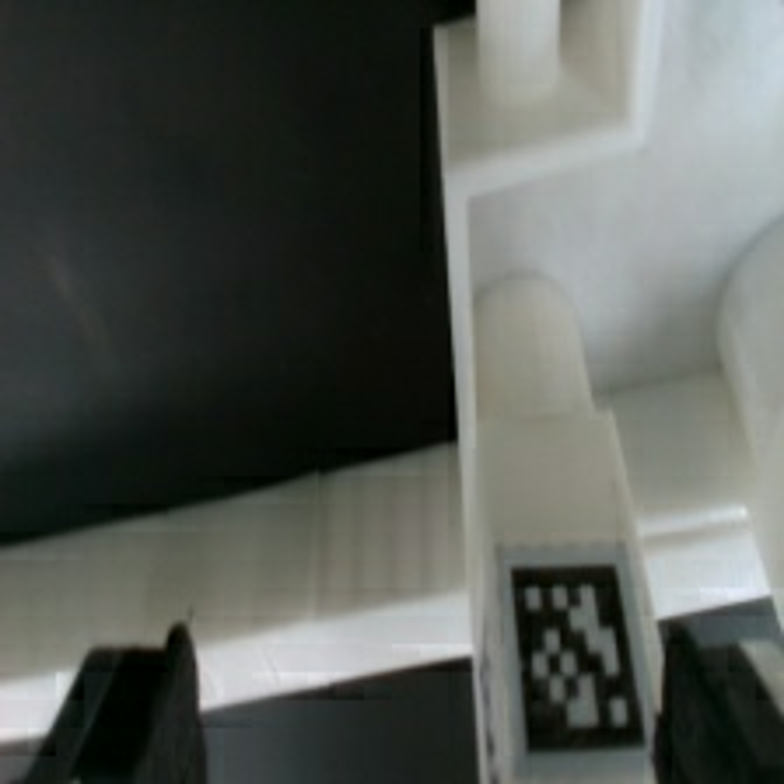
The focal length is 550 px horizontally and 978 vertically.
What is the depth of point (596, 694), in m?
0.100
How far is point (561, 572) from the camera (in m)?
0.110
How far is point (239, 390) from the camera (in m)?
0.160
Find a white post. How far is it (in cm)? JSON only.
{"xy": [519, 40], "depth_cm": 9.9}
